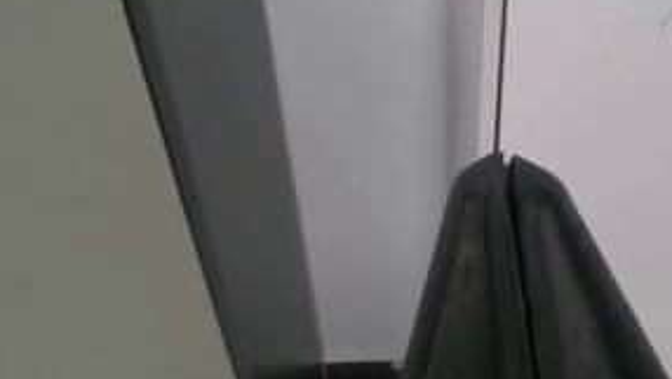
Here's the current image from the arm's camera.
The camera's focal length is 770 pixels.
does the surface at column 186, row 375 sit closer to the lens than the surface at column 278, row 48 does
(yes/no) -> Yes.
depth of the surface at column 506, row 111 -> It's about 0.391 m away.
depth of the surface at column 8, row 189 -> I'd say 0.460 m.
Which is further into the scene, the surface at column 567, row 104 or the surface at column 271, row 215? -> It's the surface at column 271, row 215.
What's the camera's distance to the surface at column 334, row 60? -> It's roughly 0.697 m from the lens.
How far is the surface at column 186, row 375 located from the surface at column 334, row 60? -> ~0.298 m
